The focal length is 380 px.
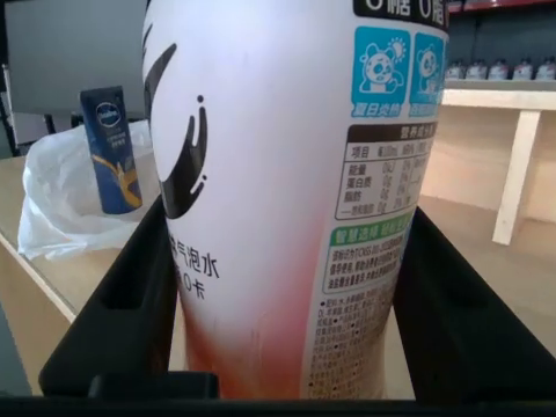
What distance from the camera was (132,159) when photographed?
538mm

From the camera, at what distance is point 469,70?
1906 mm

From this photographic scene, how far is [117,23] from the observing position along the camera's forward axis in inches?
32.13

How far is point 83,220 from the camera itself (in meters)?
0.457

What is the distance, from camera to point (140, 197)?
0.559 metres

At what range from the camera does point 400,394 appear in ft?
0.972

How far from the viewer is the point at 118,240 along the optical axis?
408 millimetres
